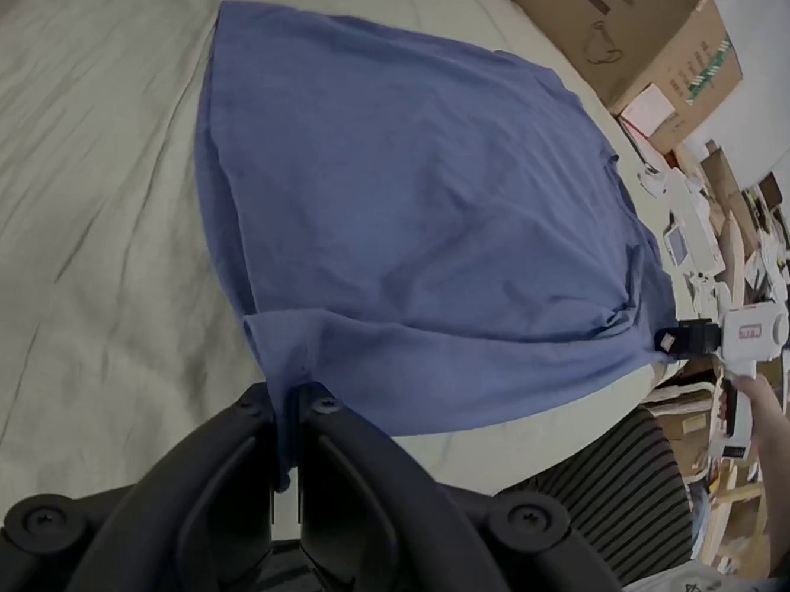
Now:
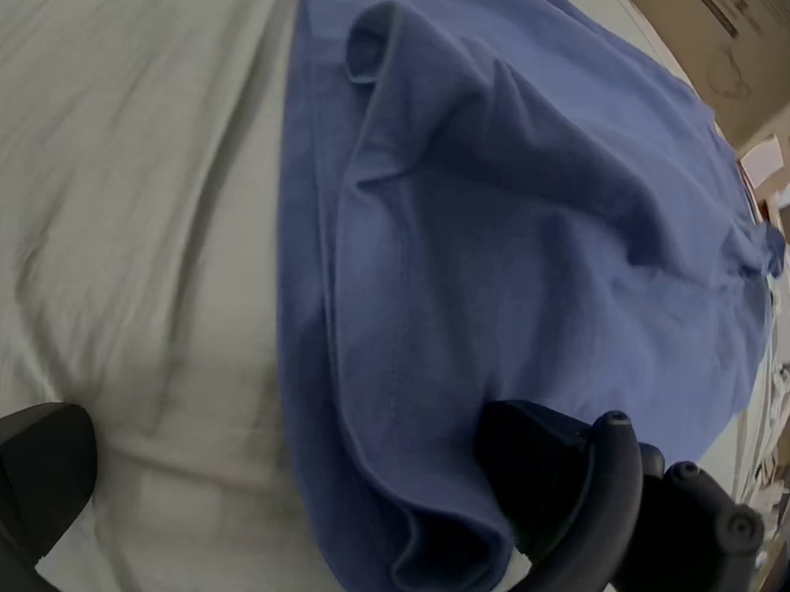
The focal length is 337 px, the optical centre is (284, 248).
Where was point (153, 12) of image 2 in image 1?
[155, 55]
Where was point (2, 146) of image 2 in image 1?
[102, 99]
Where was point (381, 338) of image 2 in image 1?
[232, 140]
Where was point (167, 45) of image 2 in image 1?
[164, 68]
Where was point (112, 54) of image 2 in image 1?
[143, 71]
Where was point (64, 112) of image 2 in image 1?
[128, 89]
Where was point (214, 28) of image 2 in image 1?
[180, 62]
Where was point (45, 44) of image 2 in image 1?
[108, 65]
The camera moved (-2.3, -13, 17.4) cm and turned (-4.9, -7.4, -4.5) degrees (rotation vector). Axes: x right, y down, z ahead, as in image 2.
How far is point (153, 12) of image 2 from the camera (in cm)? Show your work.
Match in image 1: (155, 55)
Lens distortion: too large to triangulate
Depth by eye ≈ 10.5 cm
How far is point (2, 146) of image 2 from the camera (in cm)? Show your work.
Match in image 1: (102, 99)
Lens distortion: too large to triangulate
Depth by eye ≈ 8.2 cm
